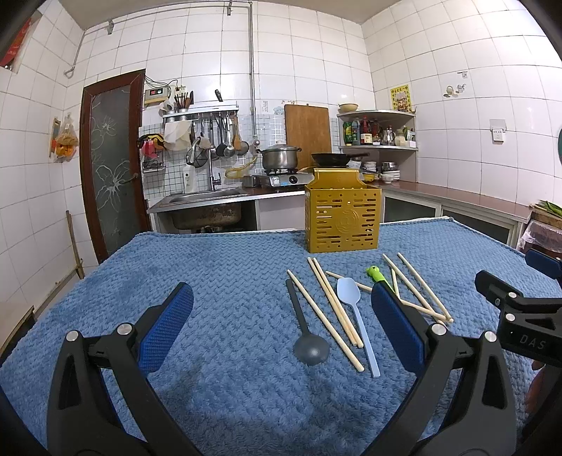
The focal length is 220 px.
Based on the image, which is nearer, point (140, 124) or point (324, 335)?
point (324, 335)

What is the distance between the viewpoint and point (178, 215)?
1.15 metres

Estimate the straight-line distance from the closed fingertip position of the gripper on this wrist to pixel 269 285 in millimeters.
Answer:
202

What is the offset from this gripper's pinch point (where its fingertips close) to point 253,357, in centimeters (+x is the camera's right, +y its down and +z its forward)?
(-2.7, 10.1, 5.8)

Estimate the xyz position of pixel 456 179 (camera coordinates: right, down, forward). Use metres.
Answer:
(1.386, -0.351, 1.274)

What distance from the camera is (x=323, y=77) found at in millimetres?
1701

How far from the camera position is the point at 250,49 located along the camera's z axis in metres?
1.42

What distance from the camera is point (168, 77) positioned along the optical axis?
4.222 ft

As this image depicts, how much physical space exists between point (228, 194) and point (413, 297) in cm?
125.2

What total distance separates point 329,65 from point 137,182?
2.05 metres

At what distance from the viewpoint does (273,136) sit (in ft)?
5.55

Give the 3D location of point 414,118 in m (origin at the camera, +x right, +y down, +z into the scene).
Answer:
(1.211, -0.955, 1.521)

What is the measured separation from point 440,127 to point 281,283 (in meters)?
1.85

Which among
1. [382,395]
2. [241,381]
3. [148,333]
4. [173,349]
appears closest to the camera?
[148,333]

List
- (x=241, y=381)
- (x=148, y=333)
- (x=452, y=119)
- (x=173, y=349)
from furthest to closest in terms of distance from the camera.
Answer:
1. (x=452, y=119)
2. (x=173, y=349)
3. (x=241, y=381)
4. (x=148, y=333)

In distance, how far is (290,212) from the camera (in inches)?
52.75

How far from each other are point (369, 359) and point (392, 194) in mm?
1383

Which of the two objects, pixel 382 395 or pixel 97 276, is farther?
pixel 97 276

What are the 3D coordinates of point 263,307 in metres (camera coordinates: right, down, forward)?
(-0.023, 0.110, 0.272)

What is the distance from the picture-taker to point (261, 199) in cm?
123.9

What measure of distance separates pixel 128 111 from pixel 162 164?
0.59 metres

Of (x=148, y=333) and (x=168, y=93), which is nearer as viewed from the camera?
(x=148, y=333)

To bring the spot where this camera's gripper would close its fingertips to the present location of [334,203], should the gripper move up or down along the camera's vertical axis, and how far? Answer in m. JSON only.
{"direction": "up", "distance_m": 0.073}

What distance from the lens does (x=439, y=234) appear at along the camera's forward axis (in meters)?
0.48

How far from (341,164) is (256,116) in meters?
0.78

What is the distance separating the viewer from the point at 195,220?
3.900 ft

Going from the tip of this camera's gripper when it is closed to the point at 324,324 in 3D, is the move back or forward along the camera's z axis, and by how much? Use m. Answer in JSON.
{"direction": "forward", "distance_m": 0.102}
